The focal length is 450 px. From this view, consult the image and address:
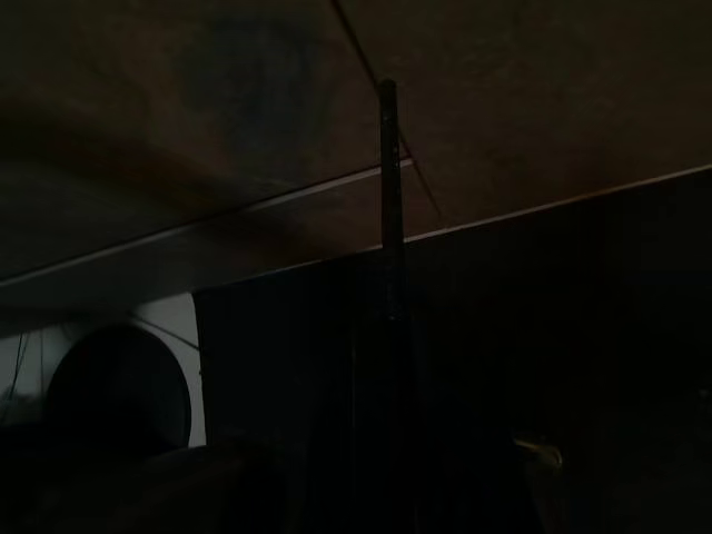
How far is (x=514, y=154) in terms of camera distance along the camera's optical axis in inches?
16.13

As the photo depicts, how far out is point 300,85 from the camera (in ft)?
0.896

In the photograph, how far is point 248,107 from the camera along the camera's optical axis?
28.6cm

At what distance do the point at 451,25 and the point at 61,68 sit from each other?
0.209 m

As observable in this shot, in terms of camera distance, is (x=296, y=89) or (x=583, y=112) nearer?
(x=296, y=89)

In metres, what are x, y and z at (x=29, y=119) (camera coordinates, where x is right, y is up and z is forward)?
(-0.197, 0.083, 0.268)

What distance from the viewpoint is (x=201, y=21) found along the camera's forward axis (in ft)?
0.709

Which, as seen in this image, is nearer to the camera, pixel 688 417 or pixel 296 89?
pixel 296 89

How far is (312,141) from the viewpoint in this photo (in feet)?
1.103

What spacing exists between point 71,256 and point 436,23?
0.470 meters

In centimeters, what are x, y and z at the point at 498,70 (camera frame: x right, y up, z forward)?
(9.2, 12.1, 28.9)

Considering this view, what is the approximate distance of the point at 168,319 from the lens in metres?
0.757

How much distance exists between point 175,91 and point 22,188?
181mm

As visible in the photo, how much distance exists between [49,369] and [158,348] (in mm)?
234

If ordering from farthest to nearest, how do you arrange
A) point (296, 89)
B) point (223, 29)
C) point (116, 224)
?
point (116, 224) > point (296, 89) > point (223, 29)

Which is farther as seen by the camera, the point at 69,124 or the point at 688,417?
the point at 688,417

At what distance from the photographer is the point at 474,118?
13.38 inches

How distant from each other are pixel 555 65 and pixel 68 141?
325 millimetres

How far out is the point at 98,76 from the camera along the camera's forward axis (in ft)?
0.793

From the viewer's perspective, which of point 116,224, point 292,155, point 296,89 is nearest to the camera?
point 296,89

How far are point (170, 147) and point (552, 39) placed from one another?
0.260 metres

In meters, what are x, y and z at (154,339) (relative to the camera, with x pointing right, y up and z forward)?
(-0.345, -0.140, 0.759)

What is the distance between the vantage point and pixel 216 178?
37.2 centimetres
